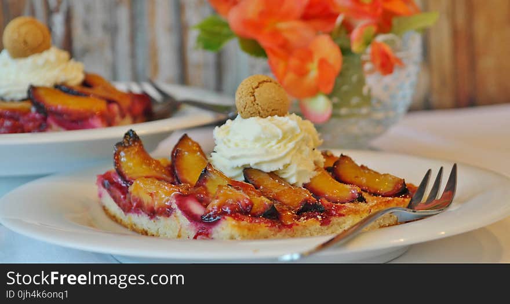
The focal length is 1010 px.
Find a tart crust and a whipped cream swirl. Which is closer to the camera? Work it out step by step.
Tart crust: at (244, 225), depth: about 37.8 cm
Whipped cream swirl: at (268, 147), depth: about 42.7 cm
Depths: 37.8 < 42.7
Answer: tart crust
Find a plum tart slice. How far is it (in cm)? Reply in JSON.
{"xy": [238, 202], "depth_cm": 38.5}
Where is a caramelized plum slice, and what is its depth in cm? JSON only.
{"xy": [220, 179], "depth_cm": 40.5}
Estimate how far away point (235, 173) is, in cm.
43.1
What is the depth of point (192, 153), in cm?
45.3
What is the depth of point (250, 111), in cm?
43.5
